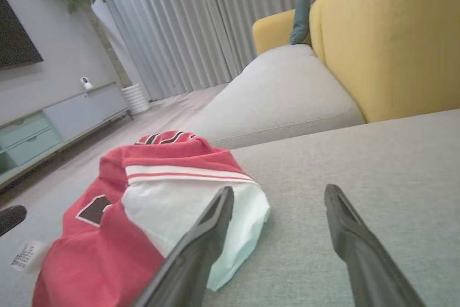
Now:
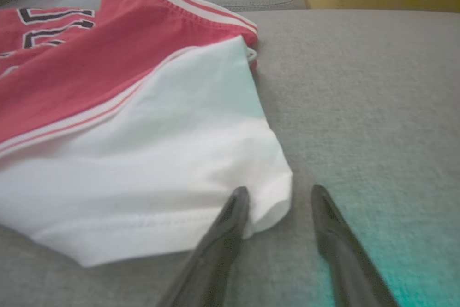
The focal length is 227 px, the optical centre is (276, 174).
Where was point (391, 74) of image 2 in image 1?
[446, 185]
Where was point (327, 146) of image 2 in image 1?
[409, 244]
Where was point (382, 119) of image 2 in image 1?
[445, 222]
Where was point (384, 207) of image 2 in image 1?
[457, 287]
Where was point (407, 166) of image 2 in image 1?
out of view
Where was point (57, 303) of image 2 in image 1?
out of view
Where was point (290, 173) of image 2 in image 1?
hidden
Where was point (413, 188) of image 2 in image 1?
out of view
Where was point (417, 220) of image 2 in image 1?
out of view
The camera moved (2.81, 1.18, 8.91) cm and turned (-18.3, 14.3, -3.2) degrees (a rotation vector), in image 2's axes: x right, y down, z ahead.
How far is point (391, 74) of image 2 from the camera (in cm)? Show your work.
In image 1: (446, 185)
Lens distortion: small
Corrected for the turn = (446, 185) rotated by (18.3, -14.3, 3.2) degrees = (374, 121)
Disparity in y = 121 − 74 = 47 px
Pixels from centre = 121 − 174 = -53 px
Depth = (focal length × move down − pixels from centre × move ahead) ÷ disparity = (227 × 1.18 − (-53) × 8.91) ÷ 47 = (267.86 − (-472.23)) ÷ 47 = 740.09 ÷ 47 = 15.7 cm
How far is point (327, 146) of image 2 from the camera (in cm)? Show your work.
In image 1: (409, 244)
Lens distortion: small
Corrected for the turn = (409, 244) rotated by (18.3, -14.3, 3.2) degrees = (336, 171)
Disparity in y = 171 − 146 = 25 px
Pixels from centre = 171 − 174 = -3 px
Depth = (focal length × move down − pixels from centre × move ahead) ÷ disparity = (227 × 1.18 − (-3) × 8.91) ÷ 25 = (267.86 − (-26.73)) ÷ 25 = 294.59 ÷ 25 = 11.8 cm
